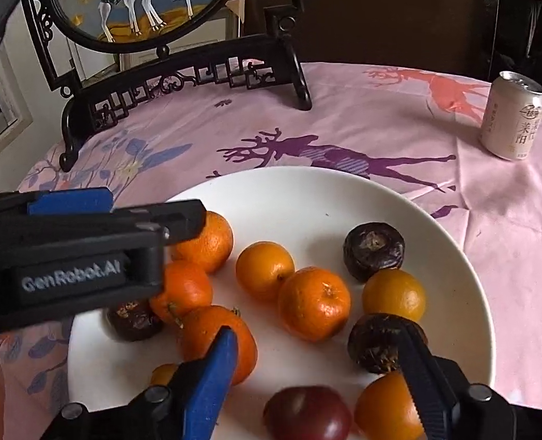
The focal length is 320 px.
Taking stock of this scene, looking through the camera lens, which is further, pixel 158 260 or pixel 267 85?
pixel 267 85

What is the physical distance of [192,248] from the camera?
199 mm

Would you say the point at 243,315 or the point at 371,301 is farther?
the point at 243,315

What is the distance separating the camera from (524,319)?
0.501 ft

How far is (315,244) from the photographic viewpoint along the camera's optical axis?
0.226m

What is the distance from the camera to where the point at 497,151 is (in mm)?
276

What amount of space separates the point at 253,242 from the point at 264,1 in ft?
3.568

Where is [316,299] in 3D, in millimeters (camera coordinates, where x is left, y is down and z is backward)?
(-23, 40, -157)

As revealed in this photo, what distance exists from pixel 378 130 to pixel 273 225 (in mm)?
183

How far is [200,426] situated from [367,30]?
1.102m

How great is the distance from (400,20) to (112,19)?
33.42 inches

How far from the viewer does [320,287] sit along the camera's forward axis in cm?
16.0

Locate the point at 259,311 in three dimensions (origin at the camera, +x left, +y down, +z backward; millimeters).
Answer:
(8, 58, -197)

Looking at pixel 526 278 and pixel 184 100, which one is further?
pixel 184 100

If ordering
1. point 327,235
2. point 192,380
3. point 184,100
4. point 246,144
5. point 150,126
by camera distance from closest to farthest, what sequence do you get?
point 192,380 < point 327,235 < point 246,144 < point 150,126 < point 184,100

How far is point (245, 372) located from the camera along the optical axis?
0.149 m

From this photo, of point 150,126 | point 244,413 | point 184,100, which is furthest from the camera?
point 184,100

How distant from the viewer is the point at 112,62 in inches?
50.09

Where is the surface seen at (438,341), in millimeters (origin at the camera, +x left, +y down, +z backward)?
(-93, 68, -151)

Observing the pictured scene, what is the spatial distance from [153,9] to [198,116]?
0.180 m

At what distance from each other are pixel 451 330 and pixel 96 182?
408 mm

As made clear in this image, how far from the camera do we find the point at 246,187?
9.86 inches

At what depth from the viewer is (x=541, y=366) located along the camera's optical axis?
12.8 cm
